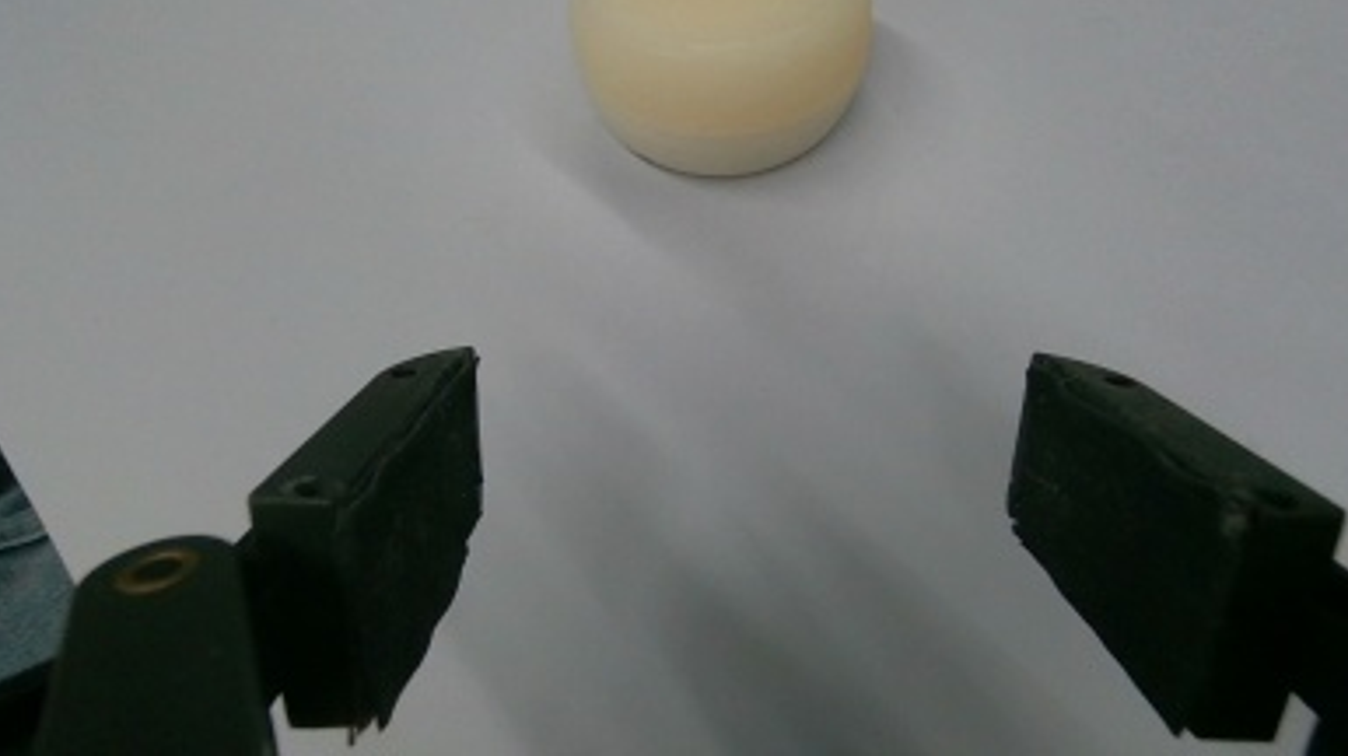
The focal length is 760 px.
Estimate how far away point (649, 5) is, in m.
0.15
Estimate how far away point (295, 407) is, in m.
0.15
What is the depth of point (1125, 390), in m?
0.08
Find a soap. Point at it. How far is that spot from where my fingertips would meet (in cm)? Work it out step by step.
Where the fingertips would meet: pixel (731, 379), depth ≈ 11.2 cm
Soap: pixel (723, 36), depth ≈ 14.8 cm
Forward = object depth - fingertip depth = 14.8 - 11.2 = 3.6 cm
Right of the fingertips ≈ 0.1 cm
Down from the fingertips ≈ -6.5 cm
Straight-line distance = sqrt(forward^2 + right^2 + down^2) = sqrt(3.6^2 + 0.1^2 + (-6.5)^2) = 7.4 cm
